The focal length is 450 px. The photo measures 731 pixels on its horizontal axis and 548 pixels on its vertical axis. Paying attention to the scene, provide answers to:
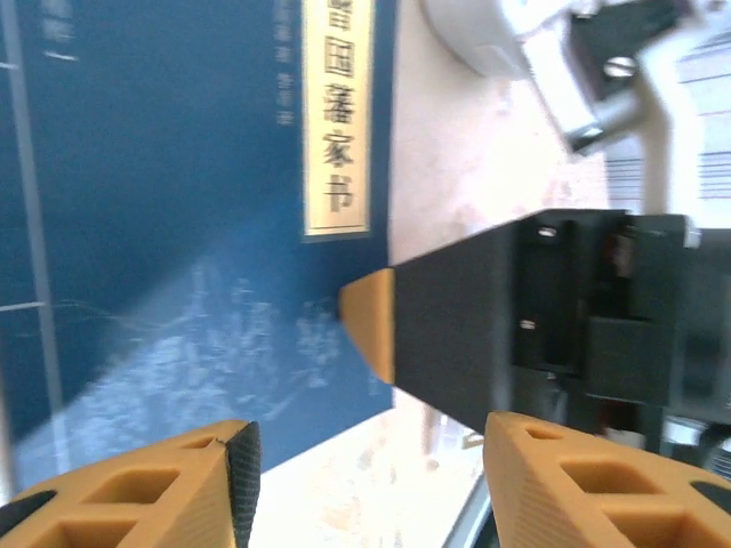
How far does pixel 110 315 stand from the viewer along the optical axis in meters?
0.116

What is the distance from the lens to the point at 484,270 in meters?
0.105

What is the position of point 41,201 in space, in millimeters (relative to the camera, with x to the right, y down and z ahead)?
(-75, -17, 104)

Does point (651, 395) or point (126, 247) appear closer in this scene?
point (651, 395)

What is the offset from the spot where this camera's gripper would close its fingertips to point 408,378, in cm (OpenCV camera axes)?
(1.1, -0.6, 3.1)

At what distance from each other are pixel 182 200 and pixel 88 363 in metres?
0.050

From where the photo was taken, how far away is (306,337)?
0.166 metres

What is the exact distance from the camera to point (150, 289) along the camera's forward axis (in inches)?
4.86

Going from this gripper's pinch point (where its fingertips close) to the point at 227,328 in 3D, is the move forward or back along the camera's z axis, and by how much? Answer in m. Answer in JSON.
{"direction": "forward", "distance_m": 0.049}

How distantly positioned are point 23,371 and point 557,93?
0.147 m

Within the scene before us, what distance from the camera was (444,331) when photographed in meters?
0.114

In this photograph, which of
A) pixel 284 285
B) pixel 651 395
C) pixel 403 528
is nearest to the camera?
pixel 651 395

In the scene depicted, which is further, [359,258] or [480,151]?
[480,151]

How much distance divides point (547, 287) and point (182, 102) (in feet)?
0.360

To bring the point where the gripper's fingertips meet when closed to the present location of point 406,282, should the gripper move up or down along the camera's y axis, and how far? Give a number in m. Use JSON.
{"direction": "up", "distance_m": 0.032}

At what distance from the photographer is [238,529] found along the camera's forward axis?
8.1cm

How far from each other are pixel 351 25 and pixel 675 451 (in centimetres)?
17.1

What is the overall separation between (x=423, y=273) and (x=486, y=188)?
157 mm

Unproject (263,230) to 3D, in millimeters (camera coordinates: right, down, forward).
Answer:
(-33, -15, 149)

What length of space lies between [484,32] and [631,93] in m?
0.110

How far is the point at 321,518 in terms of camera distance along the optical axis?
182 millimetres

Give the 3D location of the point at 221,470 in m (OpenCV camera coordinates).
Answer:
(-0.023, 0.032, 0.073)

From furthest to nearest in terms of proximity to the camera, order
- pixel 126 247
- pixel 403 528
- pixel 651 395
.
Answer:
pixel 403 528, pixel 126 247, pixel 651 395

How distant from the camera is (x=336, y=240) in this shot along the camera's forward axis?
174mm

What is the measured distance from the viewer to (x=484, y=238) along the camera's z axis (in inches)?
4.14

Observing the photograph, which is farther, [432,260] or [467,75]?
[467,75]

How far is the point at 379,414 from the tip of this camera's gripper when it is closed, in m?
0.114
